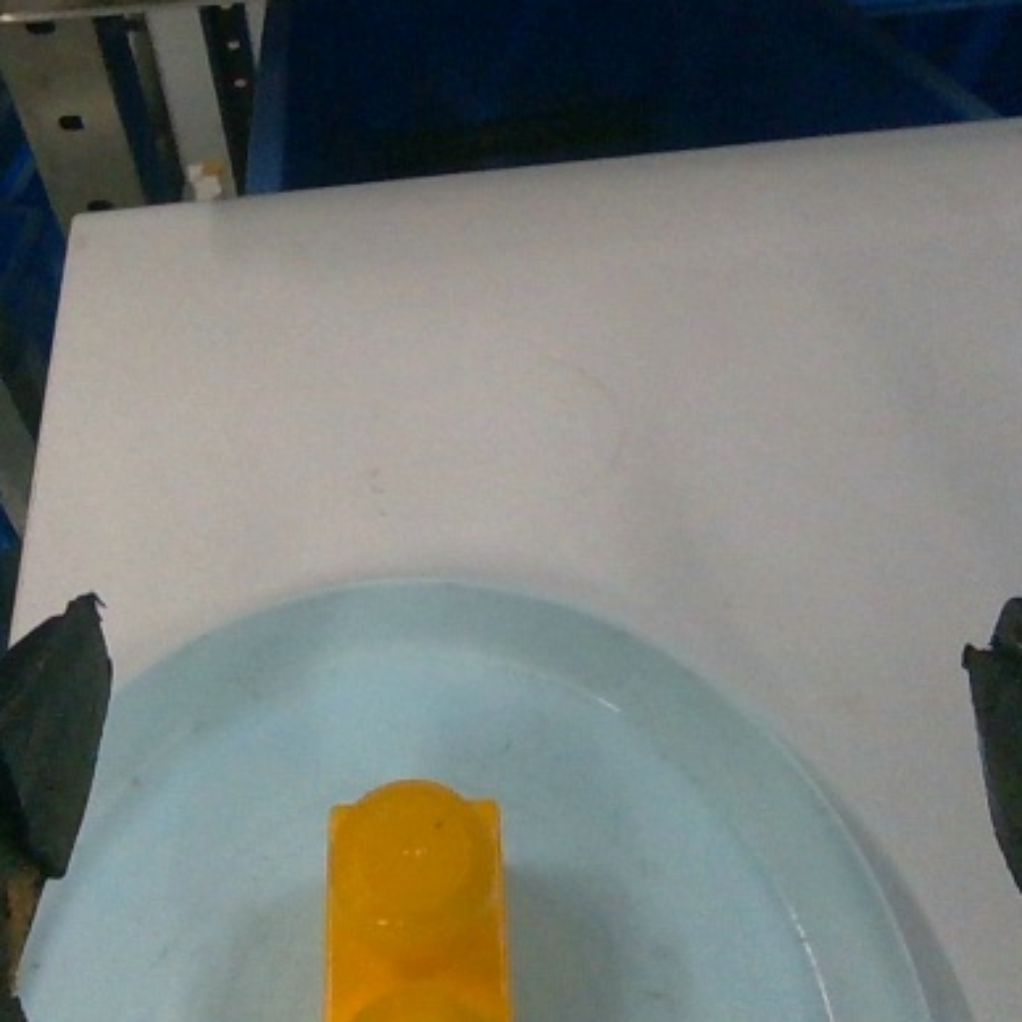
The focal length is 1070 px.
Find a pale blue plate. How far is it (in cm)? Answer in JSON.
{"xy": [736, 723], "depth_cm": 23.2}
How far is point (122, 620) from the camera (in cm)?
26.5
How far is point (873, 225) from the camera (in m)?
0.364
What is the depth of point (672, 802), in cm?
22.6
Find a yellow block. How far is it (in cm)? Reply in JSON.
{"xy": [417, 915], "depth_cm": 16.6}
